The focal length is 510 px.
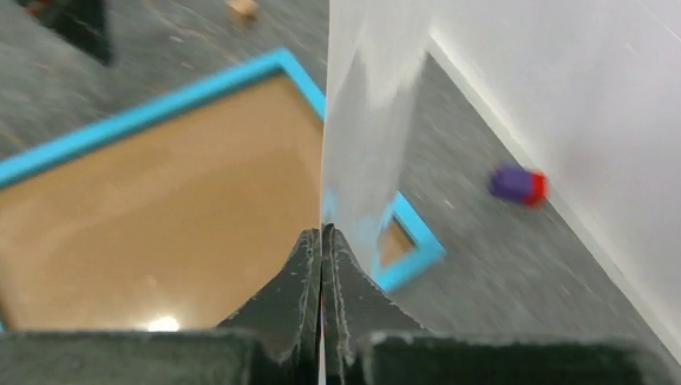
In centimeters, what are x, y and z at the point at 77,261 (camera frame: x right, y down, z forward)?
(-27.2, 7.1, 52.0)

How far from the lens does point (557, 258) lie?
62.3 centimetres

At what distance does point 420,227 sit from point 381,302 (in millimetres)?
517

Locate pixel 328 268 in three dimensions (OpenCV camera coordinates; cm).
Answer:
(-0.3, 1.6, 11.0)

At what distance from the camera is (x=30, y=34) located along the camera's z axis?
645 millimetres

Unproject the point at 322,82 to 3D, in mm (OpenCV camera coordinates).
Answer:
(-24, -149, 688)

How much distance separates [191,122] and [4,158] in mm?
211

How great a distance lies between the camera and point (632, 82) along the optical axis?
0.537m

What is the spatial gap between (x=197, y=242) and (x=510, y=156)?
0.415 m

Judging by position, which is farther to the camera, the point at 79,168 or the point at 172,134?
the point at 172,134

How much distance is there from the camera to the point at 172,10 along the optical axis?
2.304 feet

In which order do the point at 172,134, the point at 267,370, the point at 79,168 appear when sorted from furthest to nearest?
the point at 172,134
the point at 79,168
the point at 267,370

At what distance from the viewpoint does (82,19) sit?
0.484 meters

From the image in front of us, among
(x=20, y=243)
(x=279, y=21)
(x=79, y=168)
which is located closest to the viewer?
(x=20, y=243)

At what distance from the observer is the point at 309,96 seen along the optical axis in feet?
2.181

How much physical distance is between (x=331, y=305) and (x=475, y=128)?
639 millimetres

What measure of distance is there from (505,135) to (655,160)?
0.191 metres

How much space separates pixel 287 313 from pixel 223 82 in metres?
0.602

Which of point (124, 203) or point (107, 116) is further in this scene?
point (107, 116)

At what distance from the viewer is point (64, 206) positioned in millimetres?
544

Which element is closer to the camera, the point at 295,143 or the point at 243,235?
the point at 243,235

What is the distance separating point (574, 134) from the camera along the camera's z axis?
0.625m

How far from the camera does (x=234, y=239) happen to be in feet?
1.837
